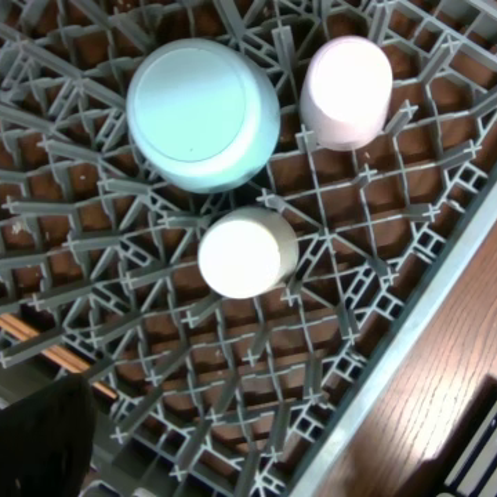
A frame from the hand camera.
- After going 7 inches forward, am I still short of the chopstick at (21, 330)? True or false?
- True
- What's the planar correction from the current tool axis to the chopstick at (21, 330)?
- 10.5 inches left, 6.8 inches down
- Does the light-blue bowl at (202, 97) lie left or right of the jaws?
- Left
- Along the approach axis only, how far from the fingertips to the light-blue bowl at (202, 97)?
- Approx. 10.3 inches
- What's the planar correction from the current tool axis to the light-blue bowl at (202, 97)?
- 3.0 inches left, 1.4 inches up
